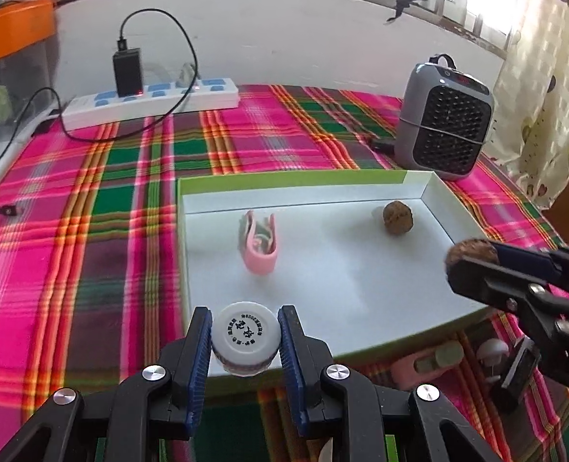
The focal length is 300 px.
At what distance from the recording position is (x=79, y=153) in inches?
10.94

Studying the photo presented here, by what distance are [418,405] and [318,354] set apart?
37 millimetres

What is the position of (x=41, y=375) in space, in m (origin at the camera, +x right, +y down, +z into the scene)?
(-0.140, 0.086, 0.117)

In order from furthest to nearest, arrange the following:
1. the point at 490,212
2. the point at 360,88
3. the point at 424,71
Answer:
the point at 360,88
the point at 490,212
the point at 424,71

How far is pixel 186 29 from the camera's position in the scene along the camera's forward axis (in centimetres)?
42.5

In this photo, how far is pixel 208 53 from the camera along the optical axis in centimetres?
46.6

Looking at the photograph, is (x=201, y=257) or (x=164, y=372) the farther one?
(x=201, y=257)

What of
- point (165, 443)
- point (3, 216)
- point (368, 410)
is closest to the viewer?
point (368, 410)

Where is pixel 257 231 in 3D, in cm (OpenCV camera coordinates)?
(-1.8, 0.0, 20.8)

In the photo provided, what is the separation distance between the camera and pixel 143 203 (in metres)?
0.231

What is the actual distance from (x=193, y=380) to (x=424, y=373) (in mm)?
133

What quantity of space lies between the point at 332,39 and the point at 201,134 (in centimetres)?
36.4

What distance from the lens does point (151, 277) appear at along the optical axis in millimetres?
182

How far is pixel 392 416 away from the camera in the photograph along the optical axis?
0.213 ft

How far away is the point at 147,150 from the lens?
11.52 inches

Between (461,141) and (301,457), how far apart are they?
13.28 inches

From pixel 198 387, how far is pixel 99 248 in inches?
6.53

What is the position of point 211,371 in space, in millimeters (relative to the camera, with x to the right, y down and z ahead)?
(-29, 59, 114)

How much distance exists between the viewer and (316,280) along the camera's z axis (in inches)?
7.93

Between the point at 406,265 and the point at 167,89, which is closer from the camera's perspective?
the point at 406,265

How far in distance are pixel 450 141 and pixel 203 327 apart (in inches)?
12.71

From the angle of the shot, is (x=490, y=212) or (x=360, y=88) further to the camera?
(x=360, y=88)

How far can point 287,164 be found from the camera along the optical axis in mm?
295
